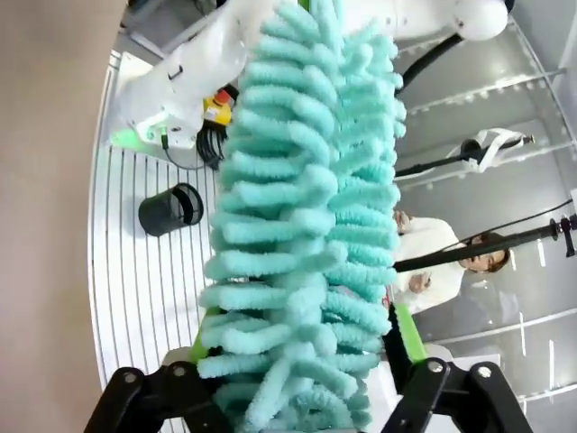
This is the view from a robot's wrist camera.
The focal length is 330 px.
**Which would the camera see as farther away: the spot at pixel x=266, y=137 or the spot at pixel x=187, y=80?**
The spot at pixel x=187, y=80

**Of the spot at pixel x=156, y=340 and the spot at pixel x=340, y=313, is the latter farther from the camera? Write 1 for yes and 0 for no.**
0

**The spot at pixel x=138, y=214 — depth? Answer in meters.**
0.579 m

